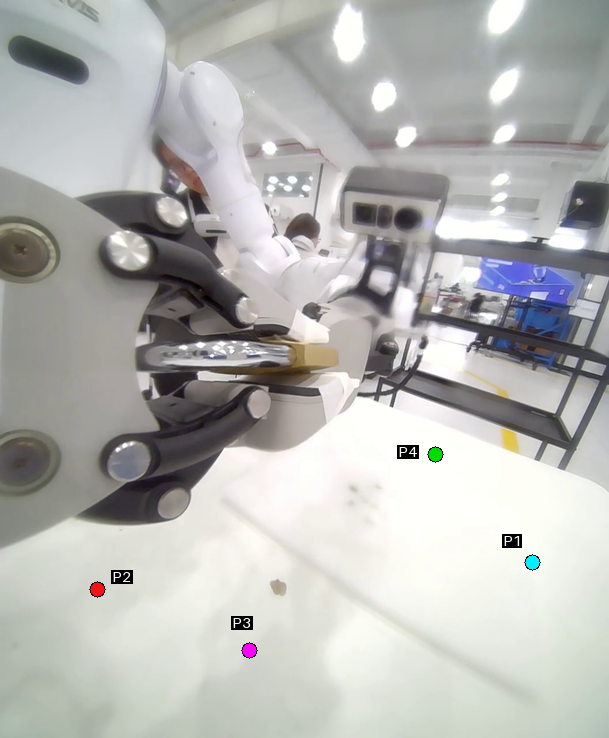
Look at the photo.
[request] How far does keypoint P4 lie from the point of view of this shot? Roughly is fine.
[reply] Keypoint P4 lies at roughly 43 centimetres from the camera.
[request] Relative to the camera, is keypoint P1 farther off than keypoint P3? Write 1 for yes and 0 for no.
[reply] 1
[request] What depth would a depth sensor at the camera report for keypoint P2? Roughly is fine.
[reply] Keypoint P2 has a depth from the camera of 19 centimetres.
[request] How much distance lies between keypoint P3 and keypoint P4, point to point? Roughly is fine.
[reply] Keypoint P4 lies at a distance from keypoint P3 of about 35 centimetres.
